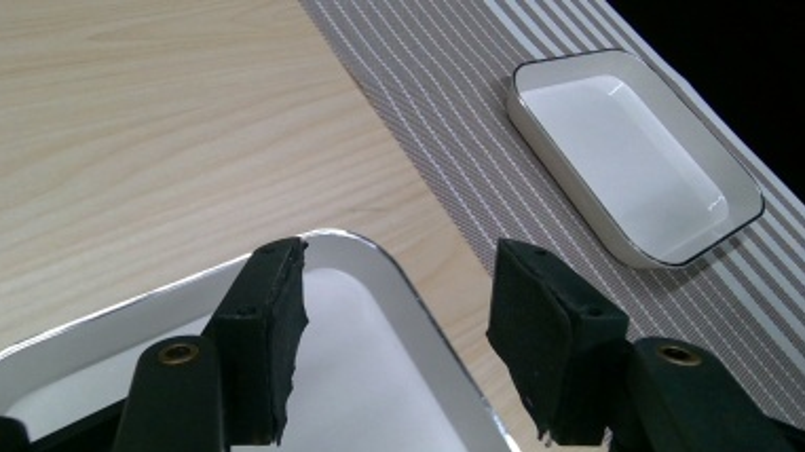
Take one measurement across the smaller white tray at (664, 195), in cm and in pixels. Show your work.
Physical size ≈ 15.5 cm
Edge pixels: (563, 58), (706, 249)
Size in the image = √((706 − 563)² + (249 − 58)²) = 239 px
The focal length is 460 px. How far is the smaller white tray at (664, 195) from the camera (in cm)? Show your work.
Distance from the camera = focal length × physical size ÷ size in the image = 460 × 15.5 ÷ 239 = 29.8 cm
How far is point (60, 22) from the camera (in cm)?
21.8
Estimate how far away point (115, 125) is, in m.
0.20
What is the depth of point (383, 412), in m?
0.17
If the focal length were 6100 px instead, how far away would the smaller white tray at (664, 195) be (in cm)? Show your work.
Distance from the camera = focal length × physical size ÷ size in the image = 6100 × 15.5 ÷ 239 = 395.6 cm
